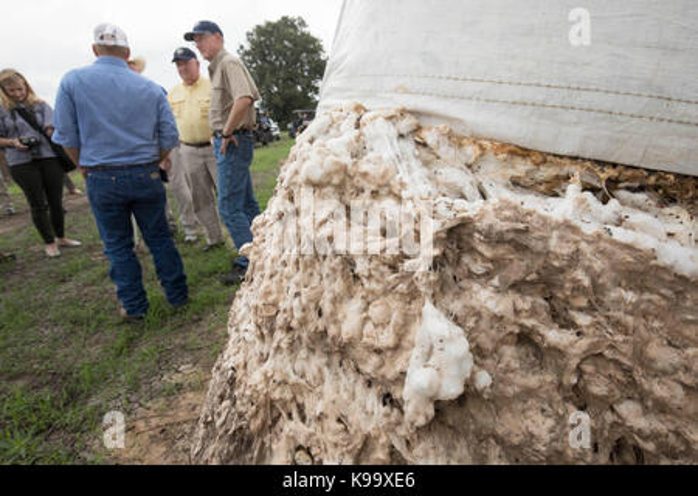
Prompt: From this vantage point, how far off is the man wearing blue cap near [231, 138]?
Response: 9.9 feet

Prompt: Need the farther of the man in denim shirt near [121, 165] and the spot at [483, 290] from the camera.
Response: the man in denim shirt near [121, 165]

Prompt: The man in yellow shirt near [196, 141] or the spot at [225, 148]: which one is farther away from the camera?
Response: the man in yellow shirt near [196, 141]

Prompt: Let me know whether the spot at [355, 357] is farther from the camera than 9 feet. Answer yes or no.
Response: no

Prompt: From where this photo was taken, how far away is the spot at [45, 372]?
Response: 8.5 feet

Prompt: What's the spatial distance between the man in denim shirt near [121, 165] and the man in yellow shirt near [196, 141]?
Response: 3.6 feet

